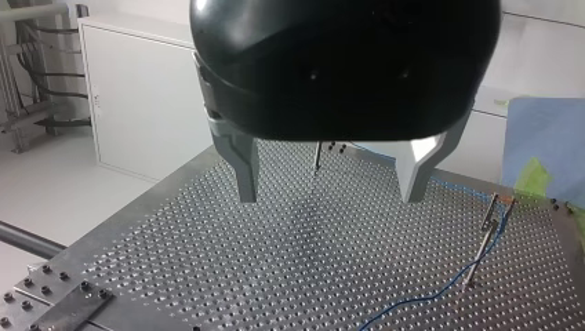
Operator: Please verify whether the lens is less than 2 metres from pixel x=547, y=153.
Options: Yes | No
Robot: Yes
Operator: Estimate the distance between the camera and pixel x=120, y=197.
Options: 8.56 metres | 5.21 metres | 3.17 metres | 1.93 metres
Robot: 1.93 metres
Operator: Hey, which is nearer the camera, pixel x=4, y=284 or pixel x=33, y=272?
Options: pixel x=33, y=272 | pixel x=4, y=284
Robot: pixel x=33, y=272
Operator: How far do you reckon pixel x=4, y=284 is from pixel x=547, y=153?
Options: 0.39 metres | 3.90 metres | 0.84 metres | 1.82 metres
Robot: 1.82 metres
Operator: pixel x=18, y=142 or pixel x=169, y=88 nearer to camera
Options: pixel x=18, y=142 | pixel x=169, y=88
Robot: pixel x=169, y=88
Operator: How far back from the lens is pixel x=164, y=72?
Options: 1.74 metres | 1.12 metres
Robot: 1.74 metres
